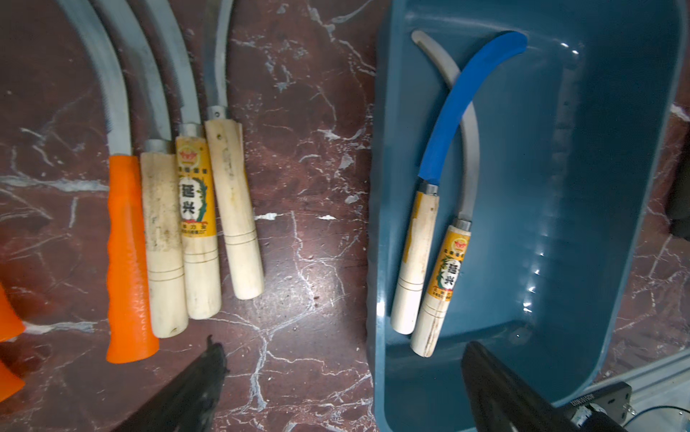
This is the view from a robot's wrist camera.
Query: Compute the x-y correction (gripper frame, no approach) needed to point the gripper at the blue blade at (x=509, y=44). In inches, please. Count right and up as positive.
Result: (5.9, 4.7)
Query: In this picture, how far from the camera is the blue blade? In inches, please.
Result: 8.6
